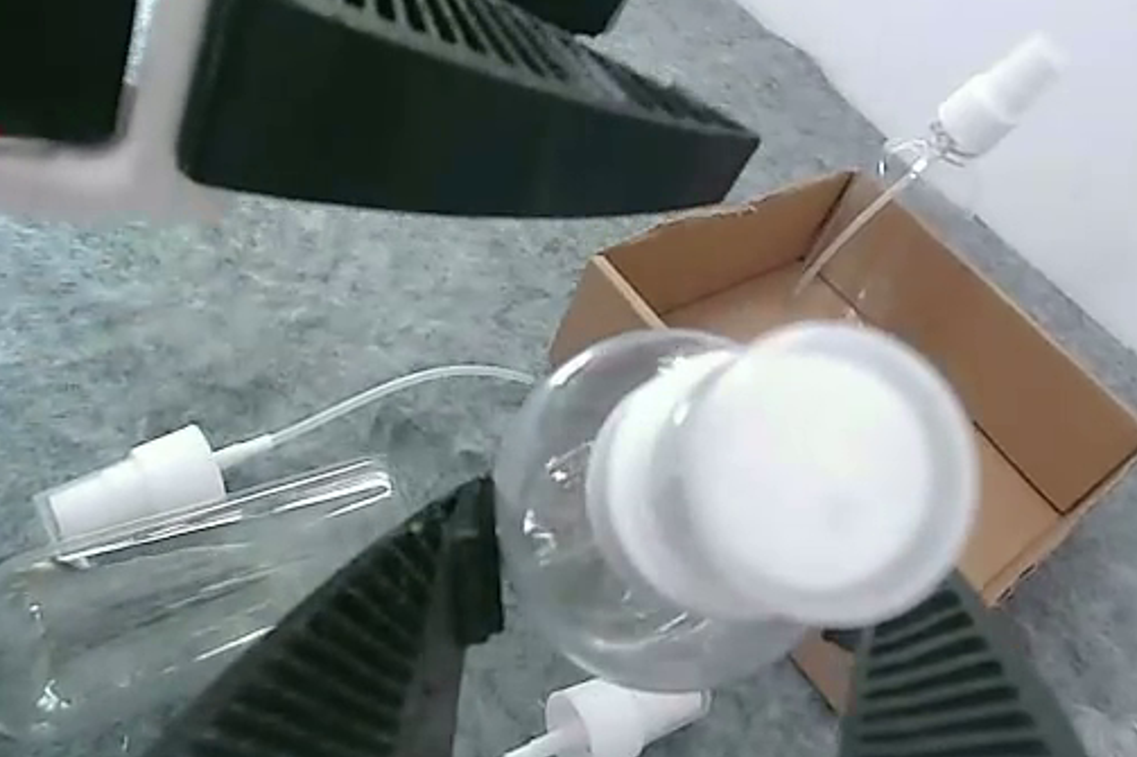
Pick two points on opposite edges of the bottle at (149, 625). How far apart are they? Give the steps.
Physical span ≈ 4.3 cm
Endpoints: (122, 526), (169, 696)
Span in the image = √((169 − 122)² + (696 − 526)²) = 176 px
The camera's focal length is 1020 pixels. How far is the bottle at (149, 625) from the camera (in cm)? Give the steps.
Depth = focal length × physical span ÷ span in the image = 1020 × 4.3 ÷ 176 = 24.9 cm
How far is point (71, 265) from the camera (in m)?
0.320
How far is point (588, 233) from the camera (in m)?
0.410
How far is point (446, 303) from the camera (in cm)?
35.8
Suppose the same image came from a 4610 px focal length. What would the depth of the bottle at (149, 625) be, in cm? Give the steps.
Depth = focal length × physical span ÷ span in the image = 4610 × 4.3 ÷ 176 = 112.6 cm
